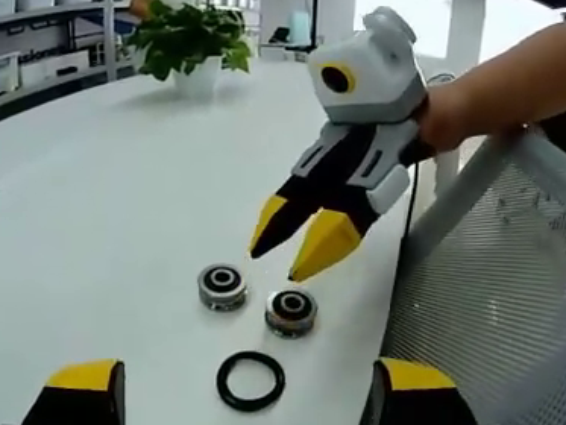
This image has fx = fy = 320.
Ignore everything else; how wide is the small metal wheel seen at [223, 292], in centimeters? Round it. Tell me briefly.
Approximately 4 cm.

Tell me the distance from the viewpoint to the small metal wheel seen at [223, 292]. Report lengths in centimeters. Round it. Tell me briefly.
Estimated at 26 cm.

Report the depth value at the bare forearm seen at [506, 82]. Report lengths in centimeters. Round it. Tell me briefly.
Somewhere near 21 cm.

